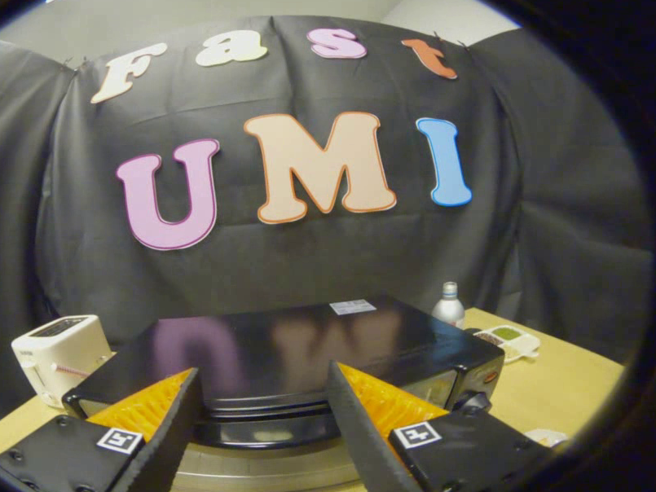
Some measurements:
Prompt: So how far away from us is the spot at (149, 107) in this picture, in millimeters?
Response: About 536 mm from the camera.

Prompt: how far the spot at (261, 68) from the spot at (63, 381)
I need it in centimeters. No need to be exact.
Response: Straight line: 96 cm.

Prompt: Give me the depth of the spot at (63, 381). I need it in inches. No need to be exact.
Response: Its depth is about 8 in.

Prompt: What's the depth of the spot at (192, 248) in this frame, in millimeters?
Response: Depth: 585 mm.

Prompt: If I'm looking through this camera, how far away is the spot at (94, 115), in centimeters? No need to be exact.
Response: Estimated at 49 cm.

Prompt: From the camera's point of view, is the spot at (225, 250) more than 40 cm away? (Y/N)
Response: Y

